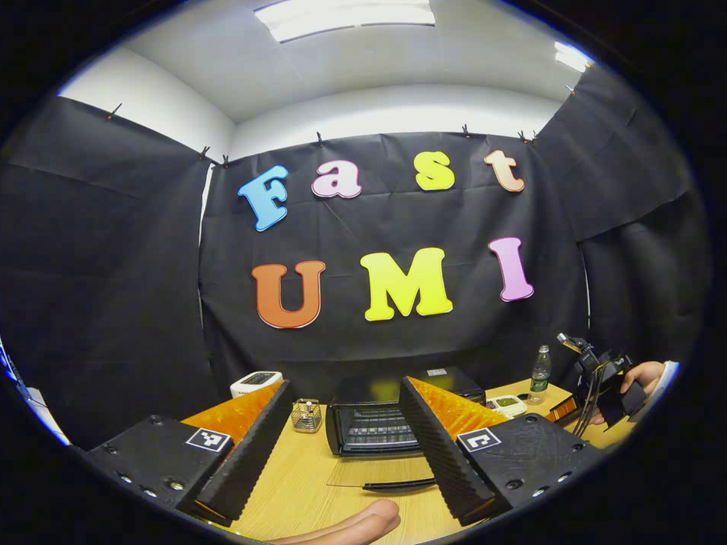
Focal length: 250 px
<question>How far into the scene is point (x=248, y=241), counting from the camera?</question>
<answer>0.984 meters.</answer>
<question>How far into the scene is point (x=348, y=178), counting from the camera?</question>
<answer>1.028 meters.</answer>
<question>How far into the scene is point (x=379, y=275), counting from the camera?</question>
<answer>0.936 meters.</answer>
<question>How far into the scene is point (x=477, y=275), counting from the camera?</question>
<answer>0.889 meters.</answer>
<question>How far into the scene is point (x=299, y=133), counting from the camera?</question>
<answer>1.476 meters.</answer>
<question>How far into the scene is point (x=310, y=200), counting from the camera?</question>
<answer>1.014 meters.</answer>
